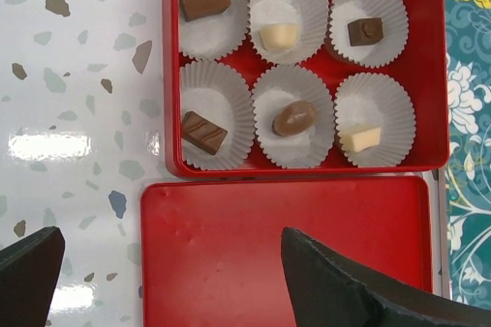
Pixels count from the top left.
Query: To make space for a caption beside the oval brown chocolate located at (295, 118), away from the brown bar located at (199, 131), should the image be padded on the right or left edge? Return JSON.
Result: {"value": "right"}
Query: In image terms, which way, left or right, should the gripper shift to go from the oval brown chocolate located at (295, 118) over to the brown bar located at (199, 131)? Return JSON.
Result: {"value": "left"}
